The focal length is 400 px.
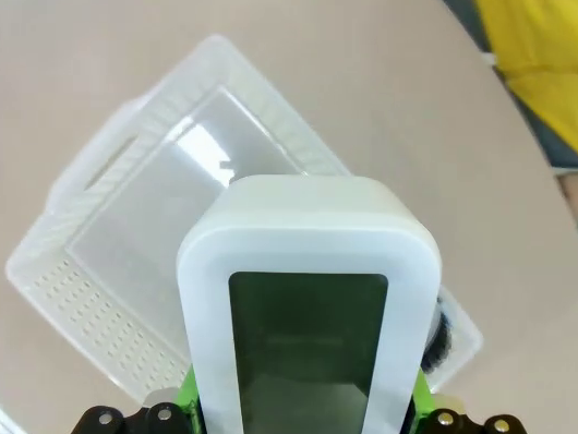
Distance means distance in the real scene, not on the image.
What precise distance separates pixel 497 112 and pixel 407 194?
12.7 centimetres

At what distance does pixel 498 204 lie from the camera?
344mm

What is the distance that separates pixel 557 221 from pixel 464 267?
13.2cm

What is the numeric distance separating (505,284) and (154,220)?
13.31 inches

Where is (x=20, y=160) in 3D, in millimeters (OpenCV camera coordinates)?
(-233, -52, 285)

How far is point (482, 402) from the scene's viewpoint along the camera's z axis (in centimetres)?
37.0

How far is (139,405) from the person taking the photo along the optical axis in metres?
0.32

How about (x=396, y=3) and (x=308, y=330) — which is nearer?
(x=308, y=330)

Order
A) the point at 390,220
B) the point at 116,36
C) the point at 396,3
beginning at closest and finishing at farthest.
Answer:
the point at 390,220
the point at 116,36
the point at 396,3

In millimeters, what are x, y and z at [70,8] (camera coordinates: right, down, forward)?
(-189, -186, 274)

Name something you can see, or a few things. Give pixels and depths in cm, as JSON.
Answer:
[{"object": "basket", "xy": [96, 287], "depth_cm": 30.1}]

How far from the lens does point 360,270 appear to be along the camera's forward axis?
0.290 ft

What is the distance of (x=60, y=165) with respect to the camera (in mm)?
291

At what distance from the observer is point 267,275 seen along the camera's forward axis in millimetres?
90

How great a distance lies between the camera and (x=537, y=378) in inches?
14.92

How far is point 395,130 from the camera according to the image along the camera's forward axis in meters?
0.32

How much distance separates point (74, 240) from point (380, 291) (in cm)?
28.8

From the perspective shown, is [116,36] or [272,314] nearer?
[272,314]
